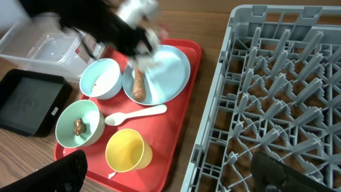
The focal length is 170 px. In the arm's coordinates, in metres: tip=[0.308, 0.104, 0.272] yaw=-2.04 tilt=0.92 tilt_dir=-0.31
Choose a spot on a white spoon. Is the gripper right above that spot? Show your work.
White spoon: pixel (136, 113)
Where the gripper would land: (195, 175)
Error right in the picture ~ -0.139 m
Error up in the picture ~ 0.142 m
Picture right, in the arm's axes = (cos(yaw), sin(yaw)) = (cos(-2.04), sin(-2.04)) = (-0.452, -0.892)
Picture up, in the arm's axes = (-sin(yaw), cos(yaw)) = (0.892, -0.452)
Move = error right * picture right + error up * picture up = -0.139 * (-0.452, -0.892) + 0.142 * (0.892, -0.452) = (0.189, 0.060) m
Goal = tip + move = (0.308, 0.104) + (0.189, 0.060) = (0.497, 0.164) m
Distance to move = sqrt(0.189**2 + 0.060**2) = 0.198 m
Lined up (within 0.02 m)? 0.198 >= 0.02, so no
